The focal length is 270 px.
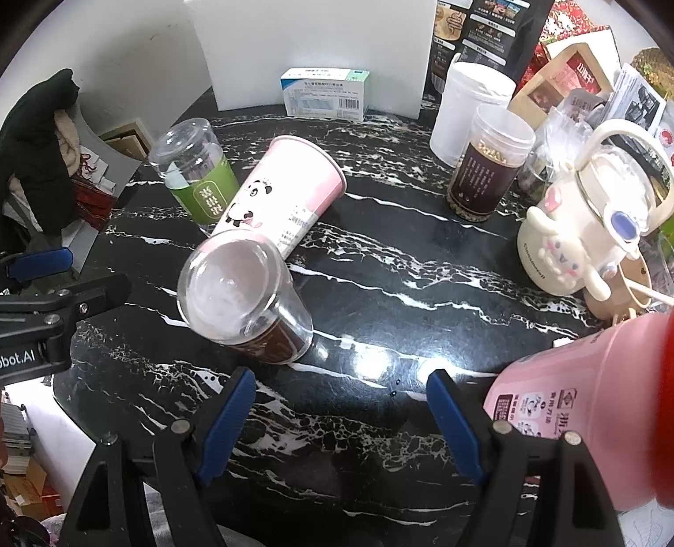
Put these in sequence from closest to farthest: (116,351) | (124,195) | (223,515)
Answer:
(223,515), (116,351), (124,195)

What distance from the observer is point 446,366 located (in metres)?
0.211

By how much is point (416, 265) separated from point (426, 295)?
0.031 metres

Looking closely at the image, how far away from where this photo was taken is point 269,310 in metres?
0.121

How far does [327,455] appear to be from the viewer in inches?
7.30

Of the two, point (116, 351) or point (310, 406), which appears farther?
point (116, 351)

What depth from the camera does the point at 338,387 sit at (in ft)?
0.688

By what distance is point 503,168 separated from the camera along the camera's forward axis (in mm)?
193

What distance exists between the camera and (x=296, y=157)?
209mm

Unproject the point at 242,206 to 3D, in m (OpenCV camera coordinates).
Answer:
(-0.075, -0.054, 0.202)

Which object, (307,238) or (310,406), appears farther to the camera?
(307,238)

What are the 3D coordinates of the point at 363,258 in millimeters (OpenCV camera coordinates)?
(26, -15, 258)

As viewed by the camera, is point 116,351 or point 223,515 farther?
point 116,351

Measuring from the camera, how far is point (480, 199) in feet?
0.779

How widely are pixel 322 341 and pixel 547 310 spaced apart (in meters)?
0.240

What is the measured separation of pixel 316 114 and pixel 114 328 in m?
0.398

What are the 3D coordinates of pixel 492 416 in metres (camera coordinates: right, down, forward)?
(0.117, 0.104, 0.157)

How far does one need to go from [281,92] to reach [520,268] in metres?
0.425

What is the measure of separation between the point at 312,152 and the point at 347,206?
0.283 ft

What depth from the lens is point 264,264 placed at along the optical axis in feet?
0.423

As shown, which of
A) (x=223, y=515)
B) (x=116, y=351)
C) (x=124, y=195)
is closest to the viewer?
(x=223, y=515)

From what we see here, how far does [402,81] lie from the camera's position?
0.302 meters

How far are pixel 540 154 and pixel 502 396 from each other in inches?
10.16
